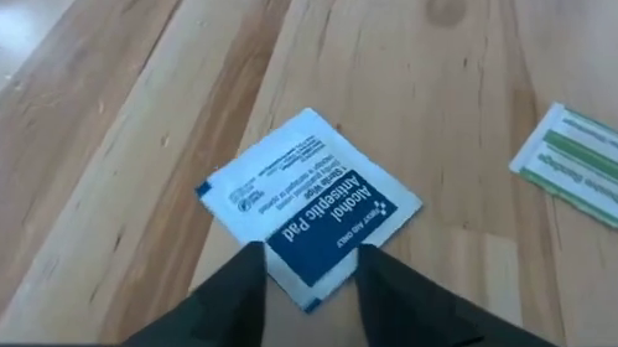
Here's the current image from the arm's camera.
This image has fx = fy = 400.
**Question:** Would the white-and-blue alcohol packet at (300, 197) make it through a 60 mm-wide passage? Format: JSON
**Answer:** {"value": true}

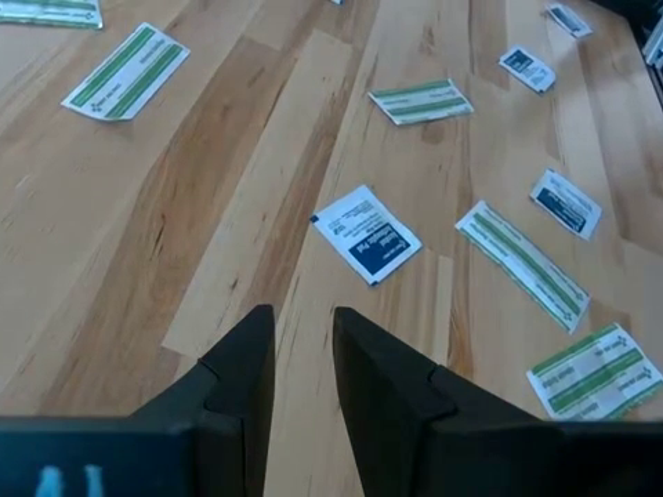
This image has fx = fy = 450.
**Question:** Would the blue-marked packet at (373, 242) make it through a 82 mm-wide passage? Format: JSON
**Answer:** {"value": true}

